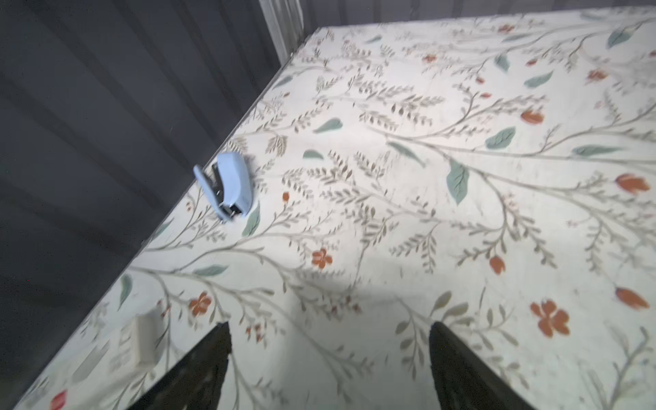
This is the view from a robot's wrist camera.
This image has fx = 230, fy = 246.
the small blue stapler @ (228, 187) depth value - 7 in
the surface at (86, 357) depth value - 6 in
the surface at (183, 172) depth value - 12 in
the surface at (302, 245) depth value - 7 in
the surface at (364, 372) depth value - 5 in
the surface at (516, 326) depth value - 5 in
